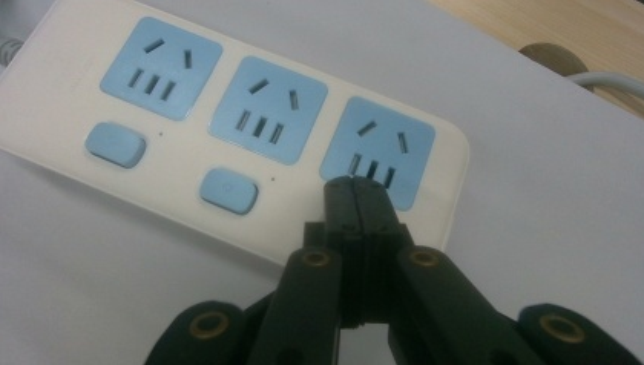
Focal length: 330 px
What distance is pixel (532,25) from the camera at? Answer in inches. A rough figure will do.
8

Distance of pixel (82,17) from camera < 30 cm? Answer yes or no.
Yes.

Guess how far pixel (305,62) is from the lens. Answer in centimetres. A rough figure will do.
16

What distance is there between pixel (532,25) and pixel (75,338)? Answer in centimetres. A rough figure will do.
28

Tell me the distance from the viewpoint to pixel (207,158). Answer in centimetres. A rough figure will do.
11

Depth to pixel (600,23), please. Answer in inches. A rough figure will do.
8

